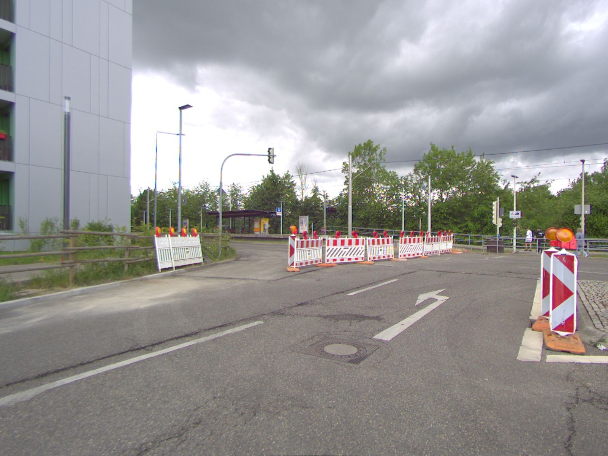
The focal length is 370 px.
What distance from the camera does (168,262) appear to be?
11780 millimetres

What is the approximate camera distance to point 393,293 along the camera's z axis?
27.1 ft

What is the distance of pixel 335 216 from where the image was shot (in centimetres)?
5001

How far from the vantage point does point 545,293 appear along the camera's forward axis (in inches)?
217

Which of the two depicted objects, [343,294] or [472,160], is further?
[472,160]

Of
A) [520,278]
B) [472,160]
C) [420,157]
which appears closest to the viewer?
[520,278]

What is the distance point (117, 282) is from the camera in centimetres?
916

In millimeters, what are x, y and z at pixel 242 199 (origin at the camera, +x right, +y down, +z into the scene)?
(-10448, -4596, 64006)

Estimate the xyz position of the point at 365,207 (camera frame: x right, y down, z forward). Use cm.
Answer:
(769, -242, 4614)

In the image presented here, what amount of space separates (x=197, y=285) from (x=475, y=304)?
611 centimetres

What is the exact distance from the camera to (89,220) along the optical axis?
16947mm

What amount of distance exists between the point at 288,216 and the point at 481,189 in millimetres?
27370

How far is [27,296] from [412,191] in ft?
146

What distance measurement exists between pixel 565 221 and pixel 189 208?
66057 mm

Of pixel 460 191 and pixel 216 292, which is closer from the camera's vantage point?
pixel 216 292

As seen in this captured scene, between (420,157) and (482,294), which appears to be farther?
(420,157)

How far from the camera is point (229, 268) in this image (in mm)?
12331

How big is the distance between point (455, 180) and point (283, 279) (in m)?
33.4

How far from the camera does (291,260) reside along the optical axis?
13132mm

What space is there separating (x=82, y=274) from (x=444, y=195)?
3882 cm

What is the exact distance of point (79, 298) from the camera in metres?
7.28

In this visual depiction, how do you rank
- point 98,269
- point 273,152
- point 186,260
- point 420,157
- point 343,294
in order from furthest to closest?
point 420,157 → point 273,152 → point 186,260 → point 98,269 → point 343,294

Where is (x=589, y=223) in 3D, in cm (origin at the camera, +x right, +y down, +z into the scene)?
(2429, -40, 3106)
